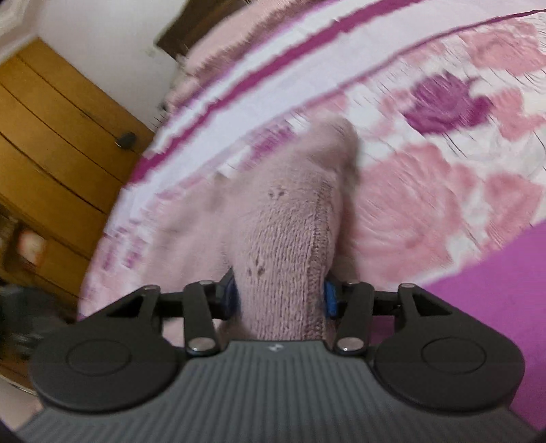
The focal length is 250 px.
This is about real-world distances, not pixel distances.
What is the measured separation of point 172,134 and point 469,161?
971mm

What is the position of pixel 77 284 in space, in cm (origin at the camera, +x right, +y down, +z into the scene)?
(-162.3, 62.1, 153.8)

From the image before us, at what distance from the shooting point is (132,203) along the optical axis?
2.357 ft

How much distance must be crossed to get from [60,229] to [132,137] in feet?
4.151

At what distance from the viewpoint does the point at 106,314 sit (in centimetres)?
6.2

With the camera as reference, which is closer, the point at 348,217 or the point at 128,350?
the point at 128,350

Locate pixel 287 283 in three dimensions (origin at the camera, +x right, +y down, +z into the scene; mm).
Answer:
(5, 33, 109)

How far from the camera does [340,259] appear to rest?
0.587 feet

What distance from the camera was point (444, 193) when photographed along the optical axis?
15.4 centimetres

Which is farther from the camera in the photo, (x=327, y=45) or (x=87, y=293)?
(x=87, y=293)

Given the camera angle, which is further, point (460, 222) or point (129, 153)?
point (129, 153)

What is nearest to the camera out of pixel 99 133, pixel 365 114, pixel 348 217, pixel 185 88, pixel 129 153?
pixel 348 217

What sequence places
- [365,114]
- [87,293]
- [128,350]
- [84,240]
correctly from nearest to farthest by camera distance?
[128,350] < [365,114] < [87,293] < [84,240]

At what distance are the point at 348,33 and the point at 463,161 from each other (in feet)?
1.328

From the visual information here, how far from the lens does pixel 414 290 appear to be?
0.082 m

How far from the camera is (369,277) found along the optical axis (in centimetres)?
15.9

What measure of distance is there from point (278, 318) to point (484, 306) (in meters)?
0.119

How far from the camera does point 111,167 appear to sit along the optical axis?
6.876ft

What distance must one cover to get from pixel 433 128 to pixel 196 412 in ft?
0.803

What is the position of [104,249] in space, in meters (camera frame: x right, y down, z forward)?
(-0.568, 0.134, 0.696)

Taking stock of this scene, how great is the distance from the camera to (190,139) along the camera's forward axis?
0.647 m

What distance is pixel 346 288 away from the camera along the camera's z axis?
9.6 centimetres
